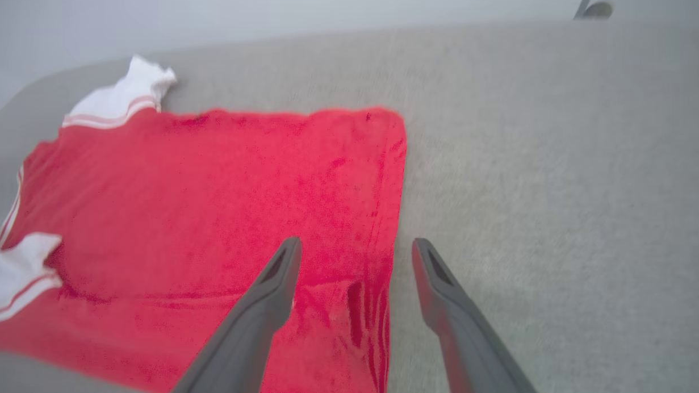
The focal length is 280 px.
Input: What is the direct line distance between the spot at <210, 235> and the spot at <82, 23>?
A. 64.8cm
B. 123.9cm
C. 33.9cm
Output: A.
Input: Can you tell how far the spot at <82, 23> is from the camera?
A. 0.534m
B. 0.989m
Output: A.
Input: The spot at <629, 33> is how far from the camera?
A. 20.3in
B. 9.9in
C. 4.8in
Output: B.
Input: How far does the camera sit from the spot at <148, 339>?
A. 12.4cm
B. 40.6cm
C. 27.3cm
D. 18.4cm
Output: D.
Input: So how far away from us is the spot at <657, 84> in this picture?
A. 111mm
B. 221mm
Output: B.
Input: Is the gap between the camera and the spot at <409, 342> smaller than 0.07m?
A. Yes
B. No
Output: B.
